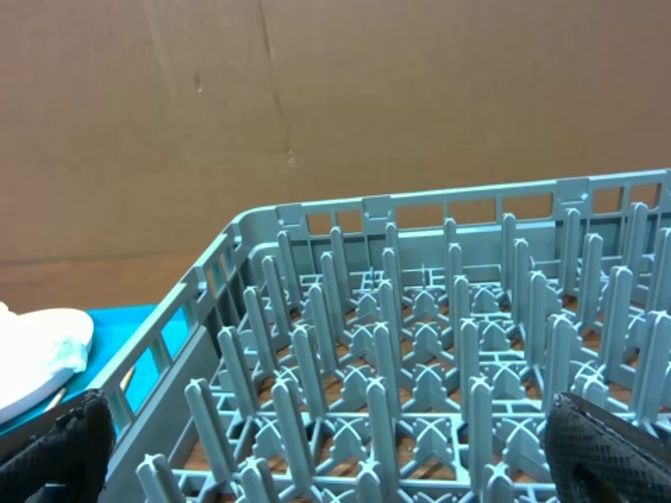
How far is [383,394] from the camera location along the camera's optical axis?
0.767ft

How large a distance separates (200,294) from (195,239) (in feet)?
1.031

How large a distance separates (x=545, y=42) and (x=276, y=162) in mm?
352

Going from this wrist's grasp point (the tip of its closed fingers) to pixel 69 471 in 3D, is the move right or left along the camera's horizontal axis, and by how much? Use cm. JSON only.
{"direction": "left", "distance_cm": 4.6}

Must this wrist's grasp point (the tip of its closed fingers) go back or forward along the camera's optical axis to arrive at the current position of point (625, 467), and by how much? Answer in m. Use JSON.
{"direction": "back", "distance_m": 0.024}

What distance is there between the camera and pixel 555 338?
26.7 cm

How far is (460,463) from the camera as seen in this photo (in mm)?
276

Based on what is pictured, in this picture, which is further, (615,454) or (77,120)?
(77,120)

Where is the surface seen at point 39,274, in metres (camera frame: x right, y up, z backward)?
(-0.473, -0.037, -0.712)

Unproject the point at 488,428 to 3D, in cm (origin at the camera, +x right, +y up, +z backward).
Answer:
(8.0, -9.2, -23.7)

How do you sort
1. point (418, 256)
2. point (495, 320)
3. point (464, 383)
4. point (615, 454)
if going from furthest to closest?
point (418, 256), point (495, 320), point (464, 383), point (615, 454)

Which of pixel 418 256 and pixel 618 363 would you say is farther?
pixel 418 256

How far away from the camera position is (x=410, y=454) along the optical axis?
29.1 centimetres

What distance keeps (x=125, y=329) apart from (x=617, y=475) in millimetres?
505

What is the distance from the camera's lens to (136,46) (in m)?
0.571

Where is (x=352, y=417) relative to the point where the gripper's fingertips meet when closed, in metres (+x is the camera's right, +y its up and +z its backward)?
(0.014, -0.080, -0.219)

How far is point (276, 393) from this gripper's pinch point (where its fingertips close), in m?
0.158

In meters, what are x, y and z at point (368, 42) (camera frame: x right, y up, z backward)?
(0.039, 0.247, -0.534)

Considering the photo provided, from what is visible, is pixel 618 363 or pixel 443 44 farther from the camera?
pixel 443 44

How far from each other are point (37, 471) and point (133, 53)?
61.9cm

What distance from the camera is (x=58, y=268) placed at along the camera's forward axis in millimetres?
718

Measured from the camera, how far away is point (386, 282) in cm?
37.1

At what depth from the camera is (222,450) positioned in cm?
28.5

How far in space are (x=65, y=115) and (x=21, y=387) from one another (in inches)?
15.66

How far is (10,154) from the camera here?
65.6 centimetres

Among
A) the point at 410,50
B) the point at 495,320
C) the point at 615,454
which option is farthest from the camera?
the point at 410,50

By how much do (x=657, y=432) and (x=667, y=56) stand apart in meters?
0.428
